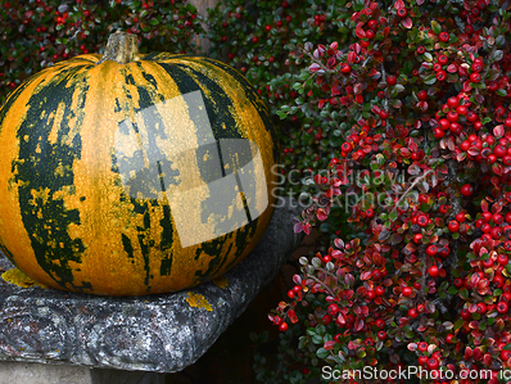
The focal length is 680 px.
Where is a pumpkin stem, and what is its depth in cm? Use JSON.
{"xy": [121, 48], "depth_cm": 58.0}
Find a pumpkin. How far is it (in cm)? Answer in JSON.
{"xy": [129, 171], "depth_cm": 52.1}
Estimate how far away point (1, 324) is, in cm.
54.4
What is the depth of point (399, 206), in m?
0.541
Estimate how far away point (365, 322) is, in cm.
57.7
